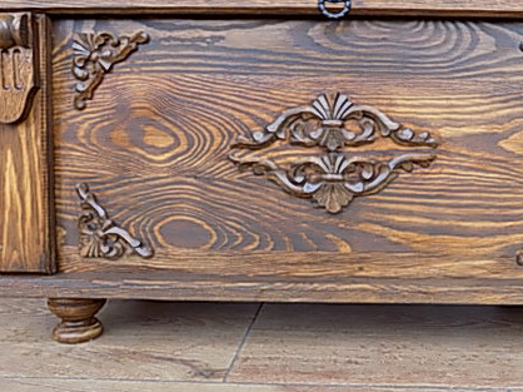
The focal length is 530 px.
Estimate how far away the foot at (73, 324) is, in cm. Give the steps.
Endpoints: (46, 302), (105, 302)
True size ≈ 7.9 cm
Size in the image = 105 - 46 = 59 px
Depth = focal length × true size / size in the image = 530 × 7.9 / 59 = 71.0 cm
